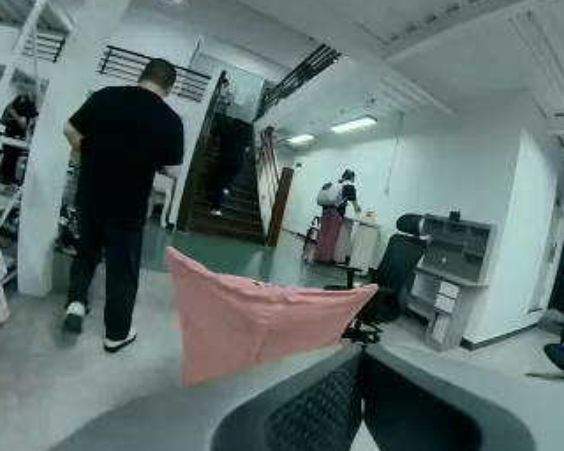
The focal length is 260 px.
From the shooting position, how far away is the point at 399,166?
348.4cm

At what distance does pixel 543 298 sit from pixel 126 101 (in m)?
5.301

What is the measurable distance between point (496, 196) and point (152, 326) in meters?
3.153

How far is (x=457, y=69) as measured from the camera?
2.103 m

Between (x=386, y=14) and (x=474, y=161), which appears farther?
(x=474, y=161)

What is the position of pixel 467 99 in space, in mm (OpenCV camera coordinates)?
(2174, -1565, 2500)

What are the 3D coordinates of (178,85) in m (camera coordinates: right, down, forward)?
(-3.010, -3.809, 7.002)

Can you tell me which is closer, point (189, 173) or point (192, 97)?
point (189, 173)

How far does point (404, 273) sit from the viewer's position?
5.785ft

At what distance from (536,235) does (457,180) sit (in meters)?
1.256

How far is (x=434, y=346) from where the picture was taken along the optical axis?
2.076m

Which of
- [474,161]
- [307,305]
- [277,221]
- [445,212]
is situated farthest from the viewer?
[277,221]

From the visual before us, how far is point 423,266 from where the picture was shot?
254.0 cm

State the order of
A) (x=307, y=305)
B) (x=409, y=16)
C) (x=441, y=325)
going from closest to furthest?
(x=307, y=305), (x=409, y=16), (x=441, y=325)

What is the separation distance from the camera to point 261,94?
818.8 cm

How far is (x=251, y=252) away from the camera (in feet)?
11.416

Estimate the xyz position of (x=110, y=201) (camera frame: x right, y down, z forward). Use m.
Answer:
(-0.825, -0.106, 1.235)

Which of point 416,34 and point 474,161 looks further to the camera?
point 474,161

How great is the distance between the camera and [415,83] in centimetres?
239.5

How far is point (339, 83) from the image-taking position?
333.4 cm

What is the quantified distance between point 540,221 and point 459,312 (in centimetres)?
172.5

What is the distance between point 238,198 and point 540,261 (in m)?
4.785

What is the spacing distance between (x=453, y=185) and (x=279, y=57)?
673.4cm
